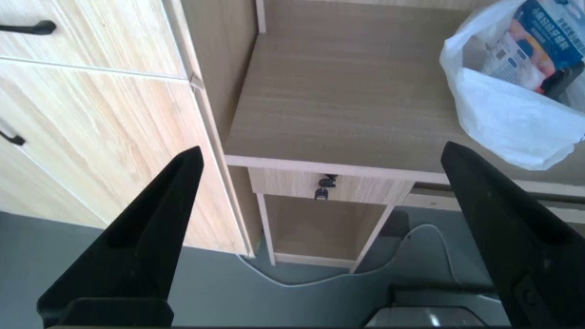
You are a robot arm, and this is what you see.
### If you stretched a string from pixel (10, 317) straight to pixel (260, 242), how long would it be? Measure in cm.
87.4

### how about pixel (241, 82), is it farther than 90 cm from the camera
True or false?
false

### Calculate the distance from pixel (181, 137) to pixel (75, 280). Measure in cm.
50.1

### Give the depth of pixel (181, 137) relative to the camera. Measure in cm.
54.7

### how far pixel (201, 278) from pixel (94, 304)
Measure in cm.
113.6

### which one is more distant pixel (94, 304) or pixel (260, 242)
pixel (260, 242)

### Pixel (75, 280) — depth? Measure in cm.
7.3

